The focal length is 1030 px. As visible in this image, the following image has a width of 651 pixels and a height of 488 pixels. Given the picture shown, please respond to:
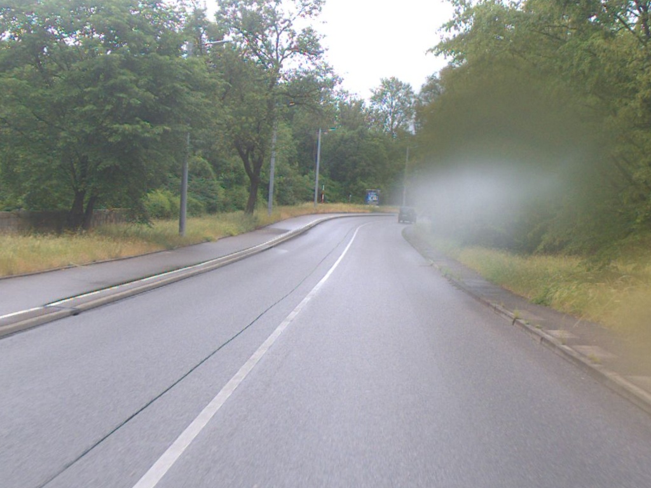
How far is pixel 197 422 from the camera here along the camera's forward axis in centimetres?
830

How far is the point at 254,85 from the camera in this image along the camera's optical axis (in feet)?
231

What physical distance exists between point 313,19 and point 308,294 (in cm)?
5107

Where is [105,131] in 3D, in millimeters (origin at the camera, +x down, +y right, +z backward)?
(-4254, -8706, -41369)

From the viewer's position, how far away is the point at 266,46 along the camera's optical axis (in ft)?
223

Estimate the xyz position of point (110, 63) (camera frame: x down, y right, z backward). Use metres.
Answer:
(-6.22, -7.77, -37.74)

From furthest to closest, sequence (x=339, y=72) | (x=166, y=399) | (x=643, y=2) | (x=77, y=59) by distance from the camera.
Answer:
1. (x=339, y=72)
2. (x=77, y=59)
3. (x=643, y=2)
4. (x=166, y=399)

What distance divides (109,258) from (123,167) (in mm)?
8255

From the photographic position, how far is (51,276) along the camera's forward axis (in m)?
24.3

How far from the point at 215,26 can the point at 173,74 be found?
33546 millimetres

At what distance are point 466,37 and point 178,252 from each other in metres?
16.0

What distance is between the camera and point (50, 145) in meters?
39.6

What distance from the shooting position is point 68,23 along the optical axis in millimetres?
39204

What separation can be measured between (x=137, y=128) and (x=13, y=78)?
6.29m

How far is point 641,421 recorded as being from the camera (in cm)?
858

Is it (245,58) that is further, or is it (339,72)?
(339,72)

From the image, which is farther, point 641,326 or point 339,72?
point 339,72

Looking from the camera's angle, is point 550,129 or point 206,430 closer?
point 206,430

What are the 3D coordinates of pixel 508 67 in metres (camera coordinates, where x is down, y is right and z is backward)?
(-4.08, 4.44, -24.66)

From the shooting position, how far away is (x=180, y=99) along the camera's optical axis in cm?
3956

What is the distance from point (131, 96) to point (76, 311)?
21.6m

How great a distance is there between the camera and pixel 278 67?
68.0 m

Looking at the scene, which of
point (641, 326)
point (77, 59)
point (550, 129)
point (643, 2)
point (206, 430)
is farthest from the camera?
point (77, 59)
